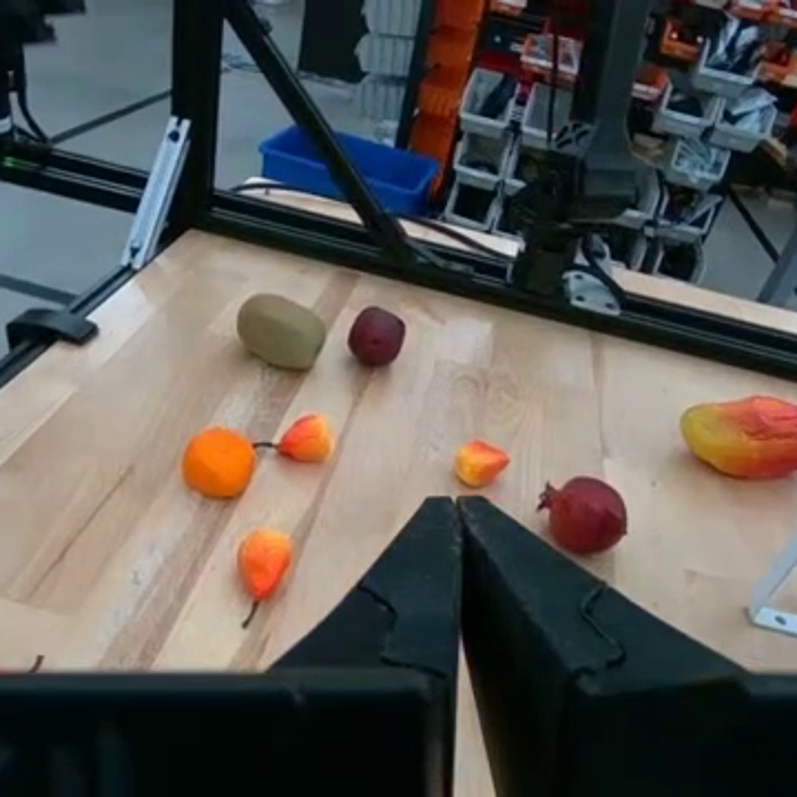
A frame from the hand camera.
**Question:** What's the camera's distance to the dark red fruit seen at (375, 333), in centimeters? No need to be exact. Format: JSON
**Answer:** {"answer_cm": 56}

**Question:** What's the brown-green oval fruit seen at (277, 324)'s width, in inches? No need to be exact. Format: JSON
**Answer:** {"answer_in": 3}

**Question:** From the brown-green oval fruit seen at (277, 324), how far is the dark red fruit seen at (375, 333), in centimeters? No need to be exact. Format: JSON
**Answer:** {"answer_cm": 8}

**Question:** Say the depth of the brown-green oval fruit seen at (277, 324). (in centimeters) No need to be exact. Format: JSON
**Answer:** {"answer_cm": 54}

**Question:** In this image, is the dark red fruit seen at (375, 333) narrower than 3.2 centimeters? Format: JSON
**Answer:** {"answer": false}

